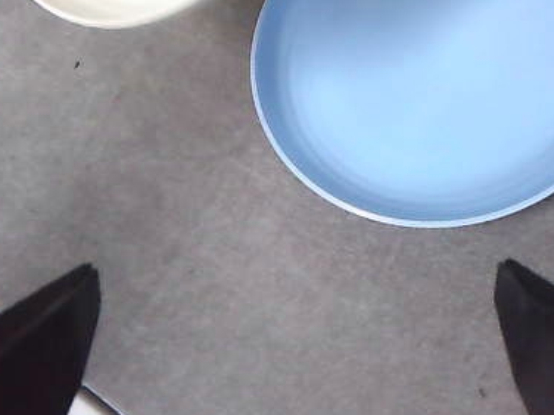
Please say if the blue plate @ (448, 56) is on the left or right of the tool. Easy: right.
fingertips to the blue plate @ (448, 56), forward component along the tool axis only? Estimated 0.246m.
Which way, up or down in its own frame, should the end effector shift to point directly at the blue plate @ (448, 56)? Shift down.
